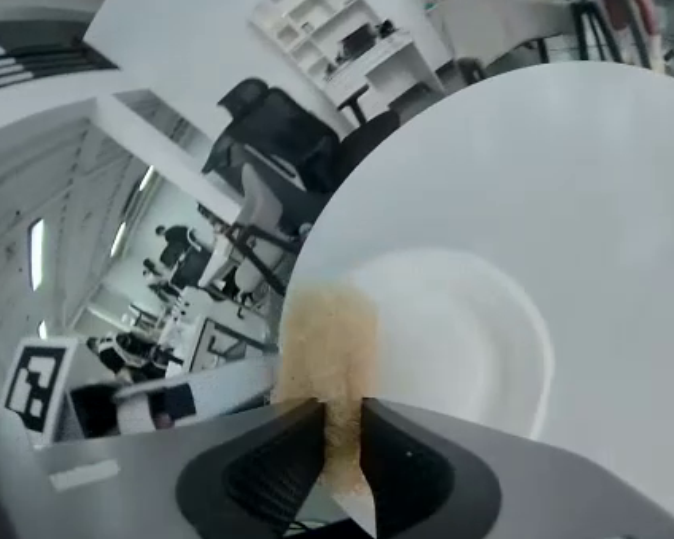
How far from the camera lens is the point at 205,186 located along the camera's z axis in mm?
1963

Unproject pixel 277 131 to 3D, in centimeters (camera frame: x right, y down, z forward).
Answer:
(-33.3, -77.1, 124.2)

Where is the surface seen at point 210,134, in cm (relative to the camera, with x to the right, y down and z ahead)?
(-138.2, -149.2, 232.8)

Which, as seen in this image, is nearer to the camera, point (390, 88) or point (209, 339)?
point (209, 339)

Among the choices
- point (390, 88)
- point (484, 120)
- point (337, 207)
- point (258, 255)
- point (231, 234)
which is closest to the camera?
point (484, 120)

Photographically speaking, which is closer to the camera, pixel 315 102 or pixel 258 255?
pixel 258 255

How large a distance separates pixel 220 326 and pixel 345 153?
1.25 meters

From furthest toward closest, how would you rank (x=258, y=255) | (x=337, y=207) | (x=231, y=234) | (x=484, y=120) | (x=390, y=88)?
(x=390, y=88), (x=231, y=234), (x=258, y=255), (x=337, y=207), (x=484, y=120)

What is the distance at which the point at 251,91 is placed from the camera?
1.17 meters

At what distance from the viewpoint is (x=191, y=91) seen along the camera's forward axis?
6.562ft

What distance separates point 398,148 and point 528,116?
0.18m

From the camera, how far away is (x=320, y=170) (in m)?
1.11

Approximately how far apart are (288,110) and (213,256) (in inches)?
55.21

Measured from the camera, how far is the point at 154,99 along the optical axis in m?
2.31

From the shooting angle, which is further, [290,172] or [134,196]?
[134,196]

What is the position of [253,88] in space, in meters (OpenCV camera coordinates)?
(-0.474, -1.028, 1.170)

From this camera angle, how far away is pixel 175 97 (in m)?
2.01

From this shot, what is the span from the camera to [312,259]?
34.1 centimetres

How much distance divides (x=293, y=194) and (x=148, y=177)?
348.9cm

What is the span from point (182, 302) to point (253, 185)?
3.28 m

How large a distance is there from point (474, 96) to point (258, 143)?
3.828ft

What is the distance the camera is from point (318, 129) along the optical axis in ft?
4.35

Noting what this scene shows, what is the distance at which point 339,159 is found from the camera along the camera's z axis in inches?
49.39
